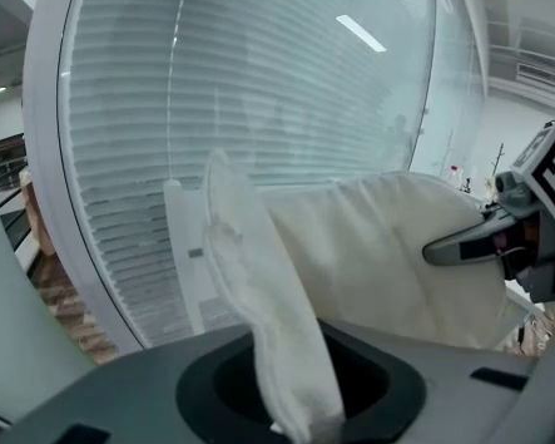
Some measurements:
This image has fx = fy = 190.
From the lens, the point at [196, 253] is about 0.330 m away.
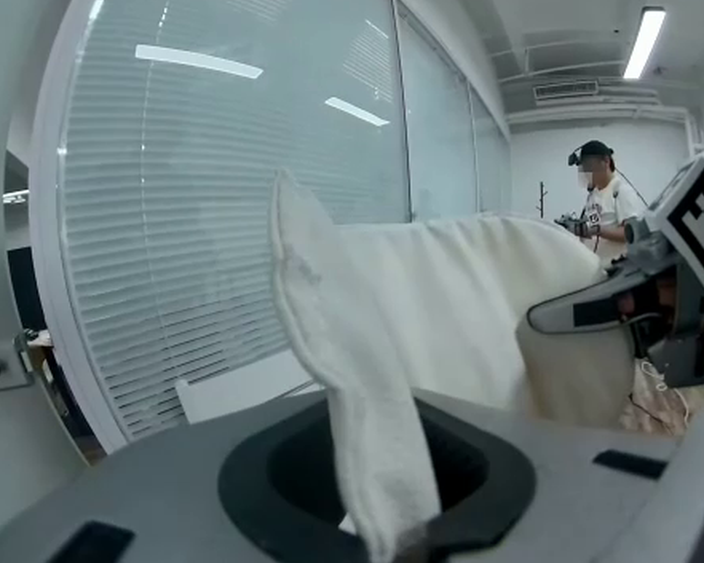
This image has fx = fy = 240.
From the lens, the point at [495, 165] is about 2.199 m away.
